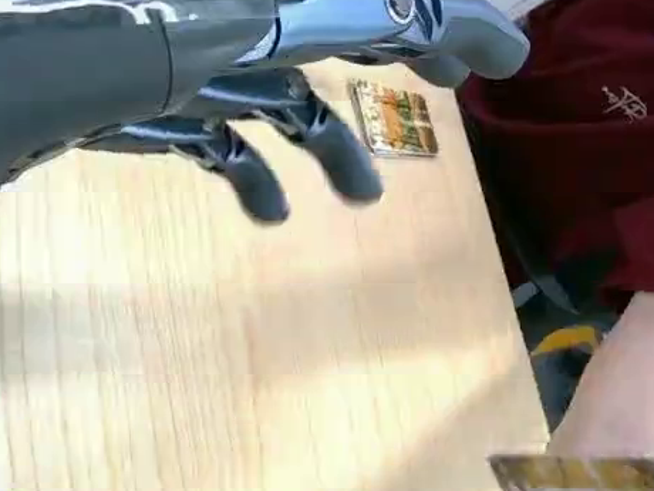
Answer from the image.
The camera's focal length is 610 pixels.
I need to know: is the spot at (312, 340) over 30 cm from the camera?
Yes.
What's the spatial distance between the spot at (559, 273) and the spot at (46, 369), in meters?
0.609 m.
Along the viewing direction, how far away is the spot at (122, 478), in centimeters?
26.7 cm.
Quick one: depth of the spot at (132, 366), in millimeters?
284 mm.
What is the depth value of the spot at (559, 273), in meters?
0.719 m.
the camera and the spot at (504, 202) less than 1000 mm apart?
Yes.
